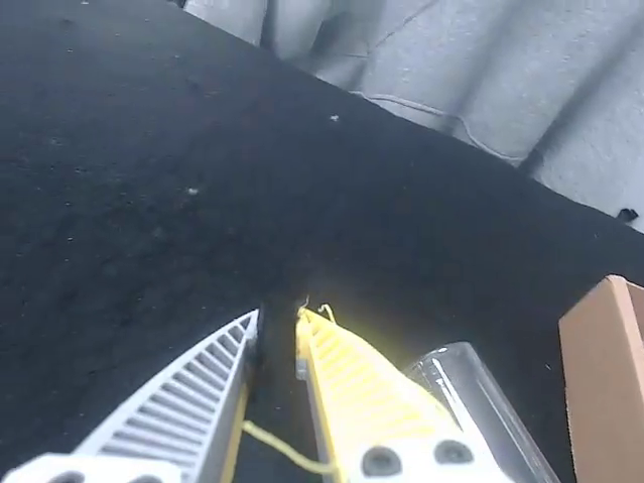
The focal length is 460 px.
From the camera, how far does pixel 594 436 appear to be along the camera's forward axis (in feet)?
0.741

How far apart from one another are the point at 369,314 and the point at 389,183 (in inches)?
4.86

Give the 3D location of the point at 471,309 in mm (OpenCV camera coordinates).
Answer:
(92, 41, 284)

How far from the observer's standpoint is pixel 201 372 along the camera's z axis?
3.98 inches

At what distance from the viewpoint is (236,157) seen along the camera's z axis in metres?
0.309

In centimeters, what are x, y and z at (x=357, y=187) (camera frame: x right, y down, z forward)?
(2.5, -3.9, 32.8)

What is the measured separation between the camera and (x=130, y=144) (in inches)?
11.29

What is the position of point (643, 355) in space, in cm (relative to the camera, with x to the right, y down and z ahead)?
(15.6, 5.5, 22.6)

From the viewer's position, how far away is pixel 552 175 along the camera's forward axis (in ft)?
1.837

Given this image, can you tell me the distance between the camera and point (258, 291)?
0.245 m

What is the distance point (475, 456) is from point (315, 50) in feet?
1.884

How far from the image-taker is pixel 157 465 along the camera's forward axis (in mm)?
70

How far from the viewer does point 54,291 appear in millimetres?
210

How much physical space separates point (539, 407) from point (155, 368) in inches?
7.90

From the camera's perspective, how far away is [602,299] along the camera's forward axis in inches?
10.42

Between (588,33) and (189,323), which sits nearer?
(189,323)

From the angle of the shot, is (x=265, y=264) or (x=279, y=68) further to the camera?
(x=279, y=68)

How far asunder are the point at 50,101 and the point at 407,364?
0.272m

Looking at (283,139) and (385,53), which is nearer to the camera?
(283,139)

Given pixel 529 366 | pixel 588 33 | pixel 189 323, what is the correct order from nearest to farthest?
pixel 189 323
pixel 529 366
pixel 588 33

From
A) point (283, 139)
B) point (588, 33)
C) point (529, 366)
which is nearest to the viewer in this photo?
point (529, 366)

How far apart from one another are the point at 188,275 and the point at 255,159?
0.109 metres

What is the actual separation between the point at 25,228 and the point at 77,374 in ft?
0.280
